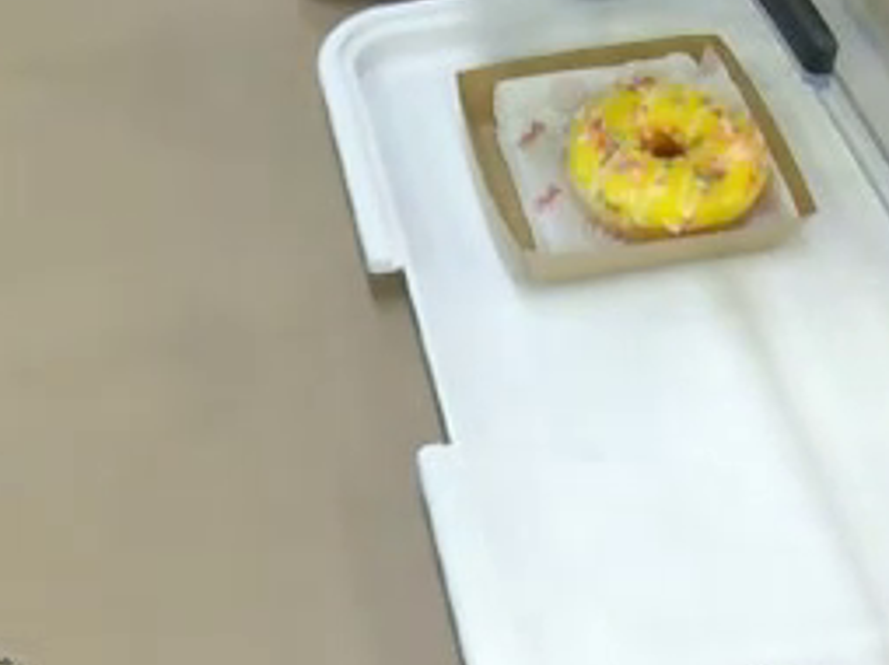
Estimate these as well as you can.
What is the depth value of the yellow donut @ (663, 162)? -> Approx. 576 millimetres
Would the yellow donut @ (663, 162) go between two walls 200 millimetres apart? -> Yes
